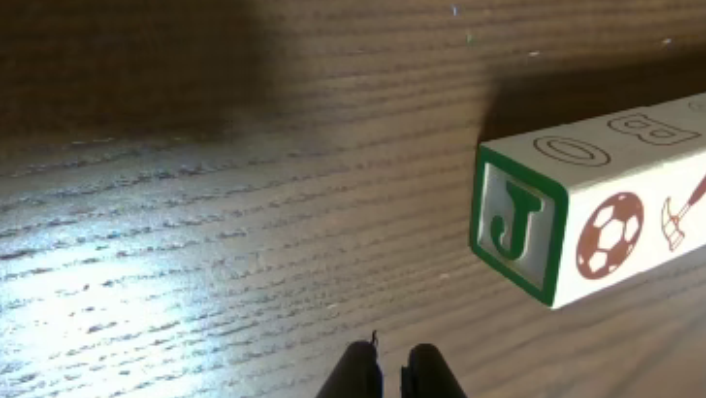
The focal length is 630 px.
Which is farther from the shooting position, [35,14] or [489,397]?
[489,397]

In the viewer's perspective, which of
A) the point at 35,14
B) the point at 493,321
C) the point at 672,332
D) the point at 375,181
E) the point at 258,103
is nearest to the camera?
the point at 35,14

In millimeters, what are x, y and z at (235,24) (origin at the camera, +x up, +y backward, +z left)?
(30, -108, 20)

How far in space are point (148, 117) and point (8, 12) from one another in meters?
0.025

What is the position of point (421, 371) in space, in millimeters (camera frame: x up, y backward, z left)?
(-22, -83, -9)

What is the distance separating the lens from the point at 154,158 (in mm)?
110

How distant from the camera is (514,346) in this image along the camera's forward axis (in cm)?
18.5

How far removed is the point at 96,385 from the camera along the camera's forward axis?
12.2cm

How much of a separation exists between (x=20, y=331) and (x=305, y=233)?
0.053 m

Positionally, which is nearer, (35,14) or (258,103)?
(35,14)

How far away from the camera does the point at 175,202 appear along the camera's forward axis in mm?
115

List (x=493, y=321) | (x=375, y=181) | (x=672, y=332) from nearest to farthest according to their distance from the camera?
(x=375, y=181), (x=493, y=321), (x=672, y=332)

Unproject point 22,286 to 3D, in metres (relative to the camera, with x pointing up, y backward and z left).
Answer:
(-0.014, -0.108, 0.054)

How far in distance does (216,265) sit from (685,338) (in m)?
0.198

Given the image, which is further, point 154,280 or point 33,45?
point 154,280

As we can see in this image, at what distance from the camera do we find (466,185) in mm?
149

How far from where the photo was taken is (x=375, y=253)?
5.65 inches

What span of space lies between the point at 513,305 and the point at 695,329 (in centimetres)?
11.2

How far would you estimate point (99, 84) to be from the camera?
0.332 ft

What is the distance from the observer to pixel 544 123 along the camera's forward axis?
0.155m

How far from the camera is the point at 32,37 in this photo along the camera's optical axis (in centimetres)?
9.4

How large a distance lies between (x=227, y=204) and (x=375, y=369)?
0.159 feet
